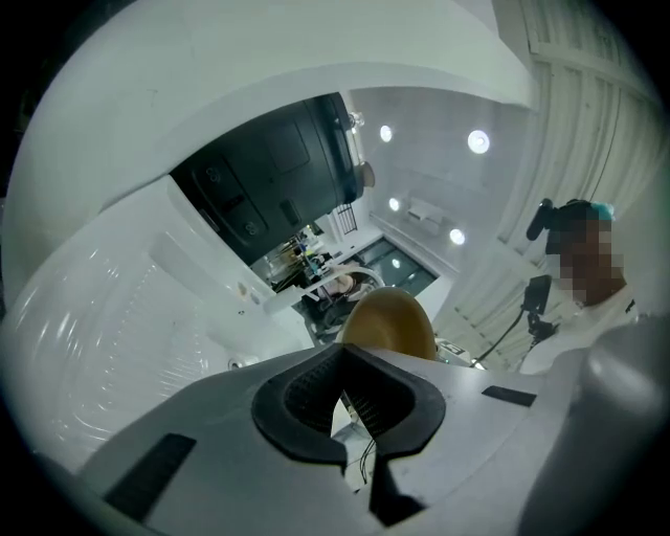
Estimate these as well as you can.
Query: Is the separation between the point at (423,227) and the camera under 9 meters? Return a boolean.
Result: True
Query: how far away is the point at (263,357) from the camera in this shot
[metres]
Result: 0.51
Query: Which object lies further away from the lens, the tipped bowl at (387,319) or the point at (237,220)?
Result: point at (237,220)
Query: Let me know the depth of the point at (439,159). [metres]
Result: 2.98
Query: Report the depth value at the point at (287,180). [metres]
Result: 0.51
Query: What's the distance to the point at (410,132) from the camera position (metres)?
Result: 3.10
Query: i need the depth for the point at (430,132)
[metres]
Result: 2.68
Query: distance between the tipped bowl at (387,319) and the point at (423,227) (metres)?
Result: 5.54
